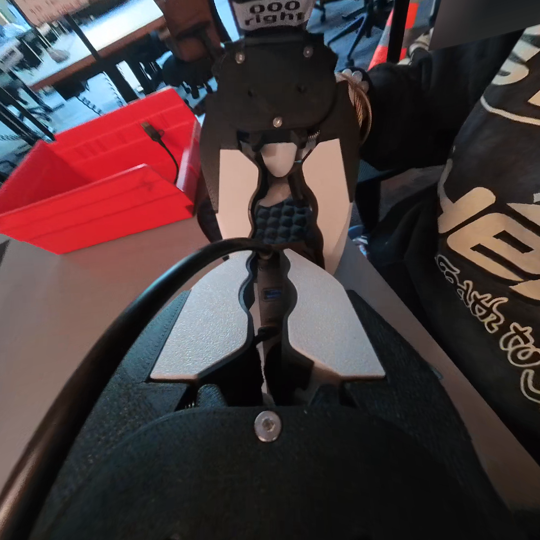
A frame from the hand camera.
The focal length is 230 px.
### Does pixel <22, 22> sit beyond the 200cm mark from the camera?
Yep.

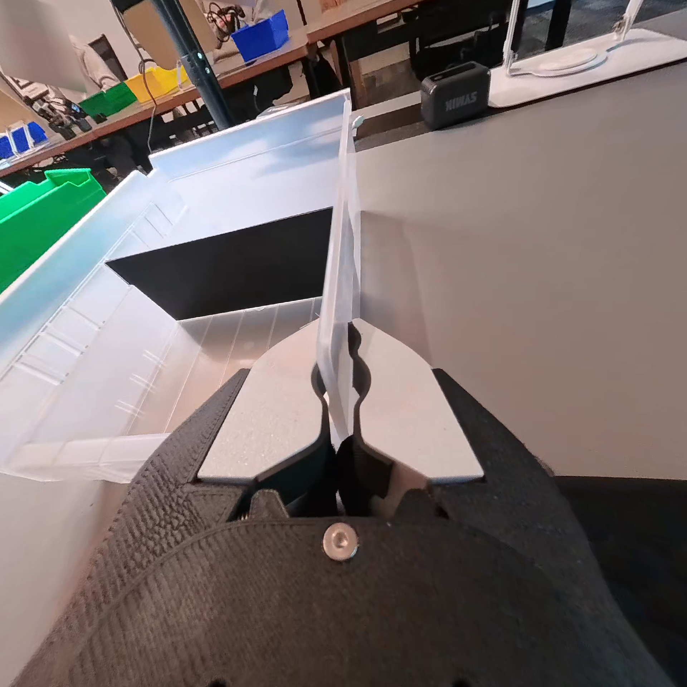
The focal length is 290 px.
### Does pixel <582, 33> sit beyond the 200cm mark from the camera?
Yep.

